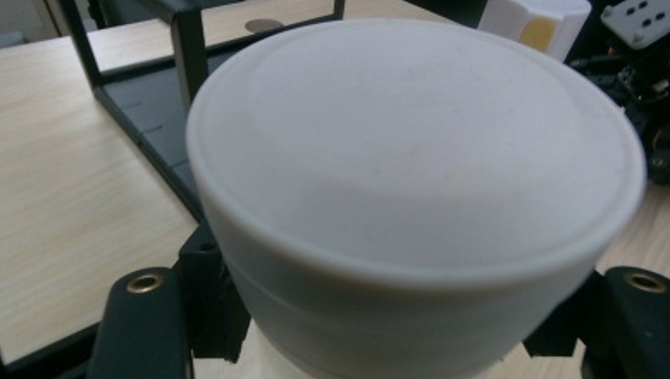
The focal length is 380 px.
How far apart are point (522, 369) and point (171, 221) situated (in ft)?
0.67

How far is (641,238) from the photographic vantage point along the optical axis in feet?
0.79

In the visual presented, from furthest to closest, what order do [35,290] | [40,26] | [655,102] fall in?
[40,26] → [655,102] → [35,290]

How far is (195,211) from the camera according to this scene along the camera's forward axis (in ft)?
0.74

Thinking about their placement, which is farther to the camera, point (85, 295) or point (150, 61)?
point (150, 61)

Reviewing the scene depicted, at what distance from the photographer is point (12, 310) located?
17.9cm

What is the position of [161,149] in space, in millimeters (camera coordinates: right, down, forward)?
(-121, -28, 258)

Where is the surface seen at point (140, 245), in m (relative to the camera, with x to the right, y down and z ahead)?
(-0.111, 0.032, 0.212)

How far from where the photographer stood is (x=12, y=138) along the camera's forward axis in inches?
10.15

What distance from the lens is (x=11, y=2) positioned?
1.15 metres

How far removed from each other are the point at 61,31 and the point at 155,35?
1.25 metres

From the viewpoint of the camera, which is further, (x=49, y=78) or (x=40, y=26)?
(x=40, y=26)

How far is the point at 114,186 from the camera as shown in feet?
0.79

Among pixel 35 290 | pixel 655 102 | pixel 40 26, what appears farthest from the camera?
pixel 40 26

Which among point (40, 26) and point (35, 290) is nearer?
point (35, 290)

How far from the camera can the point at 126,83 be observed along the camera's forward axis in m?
0.31

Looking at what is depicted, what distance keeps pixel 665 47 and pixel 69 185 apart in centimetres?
39.9

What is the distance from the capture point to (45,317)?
0.584ft

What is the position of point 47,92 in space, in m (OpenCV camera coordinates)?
(-0.234, -0.079, 0.300)

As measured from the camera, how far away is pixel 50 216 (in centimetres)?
21.8

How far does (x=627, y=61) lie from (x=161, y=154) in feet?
1.10

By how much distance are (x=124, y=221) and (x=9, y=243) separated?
0.06 m

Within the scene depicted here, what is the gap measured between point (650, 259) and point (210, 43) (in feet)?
1.32
